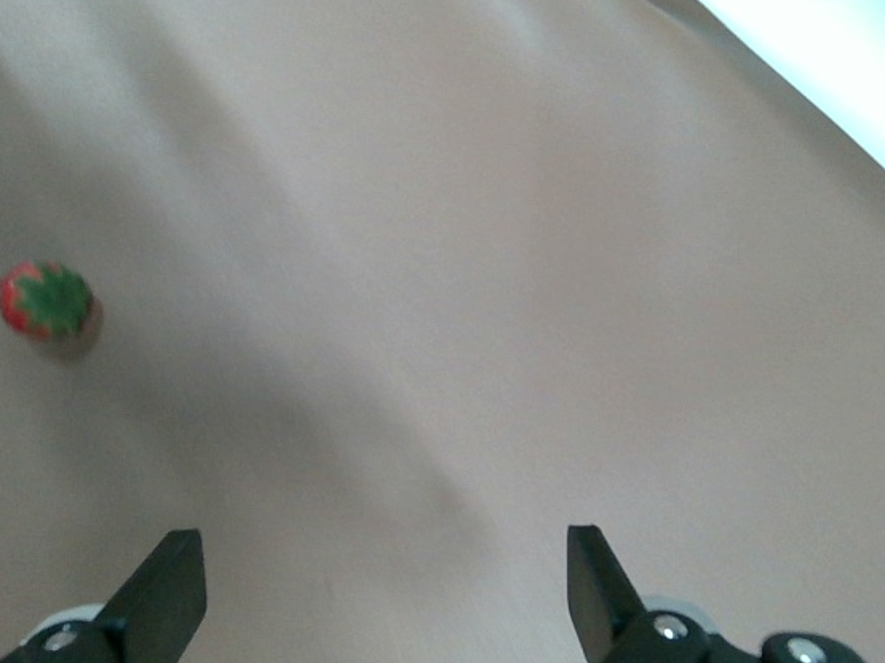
**Question:** Measured only along the gripper's pointing direction, how far away from the fingertips is the strawberry?
**Answer:** approximately 86 millimetres

**Question:** do i go right to grab the strawberry?
**Answer:** nope

